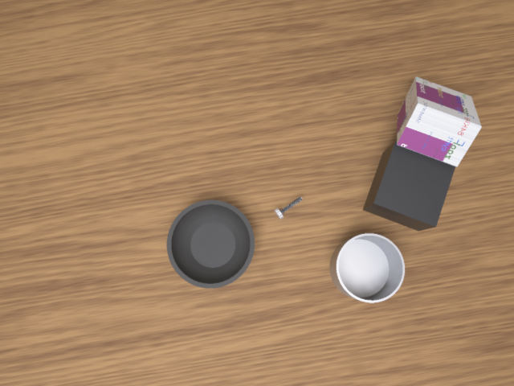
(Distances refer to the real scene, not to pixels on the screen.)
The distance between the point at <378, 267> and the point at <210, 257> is 178 millimeters.
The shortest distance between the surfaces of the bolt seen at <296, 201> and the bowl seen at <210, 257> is 33 millimeters.
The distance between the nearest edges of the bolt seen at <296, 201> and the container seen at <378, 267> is 62 millimeters.
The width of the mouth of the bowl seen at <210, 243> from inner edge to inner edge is 80 millimeters.
